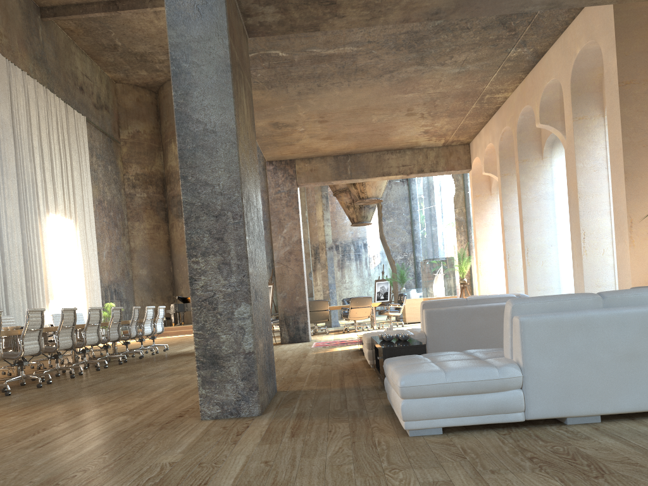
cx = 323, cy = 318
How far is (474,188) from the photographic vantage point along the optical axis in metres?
11.6

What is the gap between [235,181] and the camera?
4.02 metres

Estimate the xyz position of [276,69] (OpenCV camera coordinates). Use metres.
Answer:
(-0.61, -3.22, 7.21)

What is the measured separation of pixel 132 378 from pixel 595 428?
5882 millimetres

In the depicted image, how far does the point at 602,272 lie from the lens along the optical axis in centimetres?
679

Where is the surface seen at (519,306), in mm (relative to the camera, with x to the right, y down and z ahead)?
(1113, -66, 3171)

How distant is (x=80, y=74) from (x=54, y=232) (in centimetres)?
752

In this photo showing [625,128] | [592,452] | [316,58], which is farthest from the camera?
[316,58]

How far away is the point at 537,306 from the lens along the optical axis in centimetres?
317

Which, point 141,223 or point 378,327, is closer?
point 378,327

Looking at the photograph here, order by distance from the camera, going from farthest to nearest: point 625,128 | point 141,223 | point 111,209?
1. point 141,223
2. point 111,209
3. point 625,128

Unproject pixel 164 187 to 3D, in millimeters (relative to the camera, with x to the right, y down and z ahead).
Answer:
(-7728, -6315, 26896)

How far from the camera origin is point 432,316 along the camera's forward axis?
250 inches

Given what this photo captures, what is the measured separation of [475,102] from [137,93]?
2130 cm

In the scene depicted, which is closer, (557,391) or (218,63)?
(557,391)

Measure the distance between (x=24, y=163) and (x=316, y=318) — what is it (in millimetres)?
10397

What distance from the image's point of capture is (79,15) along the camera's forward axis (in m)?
18.9

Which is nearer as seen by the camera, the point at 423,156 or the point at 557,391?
the point at 557,391

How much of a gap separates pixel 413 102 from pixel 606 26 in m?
3.44

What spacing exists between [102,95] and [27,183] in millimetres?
8693

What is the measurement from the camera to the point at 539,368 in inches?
120

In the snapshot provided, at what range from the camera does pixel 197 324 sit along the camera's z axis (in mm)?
4053

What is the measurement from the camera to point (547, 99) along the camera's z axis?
767 cm
